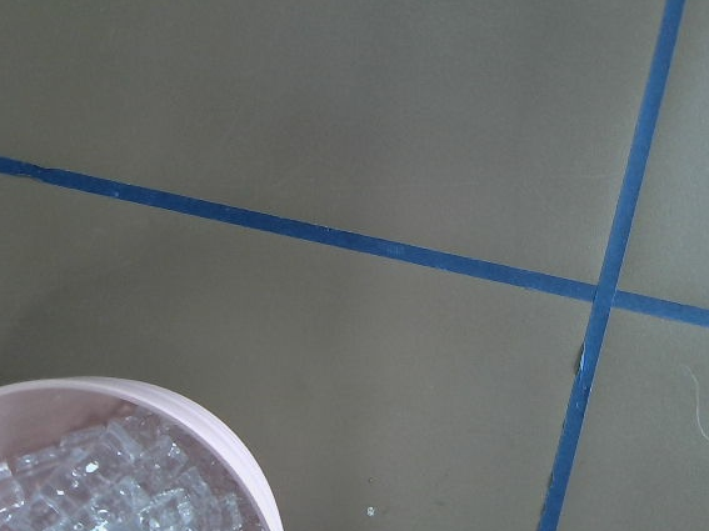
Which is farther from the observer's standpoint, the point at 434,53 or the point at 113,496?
the point at 434,53

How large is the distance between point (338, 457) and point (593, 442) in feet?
0.48

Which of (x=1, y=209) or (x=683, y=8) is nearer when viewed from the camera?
(x=683, y=8)

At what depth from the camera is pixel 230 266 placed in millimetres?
342

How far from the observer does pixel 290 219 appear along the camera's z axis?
339 millimetres

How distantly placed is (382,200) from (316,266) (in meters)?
0.05

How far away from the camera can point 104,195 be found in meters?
0.34

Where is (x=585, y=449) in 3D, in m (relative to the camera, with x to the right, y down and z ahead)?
(0.133, 0.106, 0.336)

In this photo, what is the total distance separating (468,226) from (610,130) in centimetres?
9.6

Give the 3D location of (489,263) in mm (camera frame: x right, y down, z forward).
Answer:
(78, -1, 333)

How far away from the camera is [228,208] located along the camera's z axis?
340 mm

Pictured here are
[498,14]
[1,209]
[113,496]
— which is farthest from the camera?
[1,209]

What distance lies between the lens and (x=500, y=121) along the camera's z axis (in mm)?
329

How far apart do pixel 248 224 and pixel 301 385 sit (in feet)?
0.33

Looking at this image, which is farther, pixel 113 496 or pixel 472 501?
pixel 472 501

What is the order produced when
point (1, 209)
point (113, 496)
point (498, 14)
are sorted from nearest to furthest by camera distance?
point (113, 496) → point (498, 14) → point (1, 209)

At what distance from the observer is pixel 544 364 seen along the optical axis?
0.34m

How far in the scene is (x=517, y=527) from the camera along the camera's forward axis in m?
0.34

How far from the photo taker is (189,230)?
342 mm

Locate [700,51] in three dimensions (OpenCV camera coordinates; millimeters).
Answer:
(194, -120, 321)

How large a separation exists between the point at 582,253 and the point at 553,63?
109 millimetres

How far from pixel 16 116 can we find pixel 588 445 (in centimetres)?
39.0

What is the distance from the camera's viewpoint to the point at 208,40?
0.34 meters
